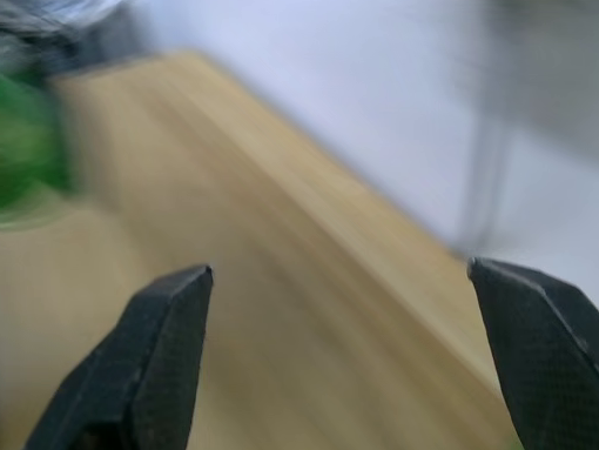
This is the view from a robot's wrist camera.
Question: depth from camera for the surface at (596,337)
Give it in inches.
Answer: 2.6 in

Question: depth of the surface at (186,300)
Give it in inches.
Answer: 3.2 in

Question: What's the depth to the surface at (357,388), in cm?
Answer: 25.3 cm

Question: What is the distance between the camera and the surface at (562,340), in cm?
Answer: 6.7 cm

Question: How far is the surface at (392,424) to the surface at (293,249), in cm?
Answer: 13.6 cm

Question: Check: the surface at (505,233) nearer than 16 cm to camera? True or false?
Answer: false

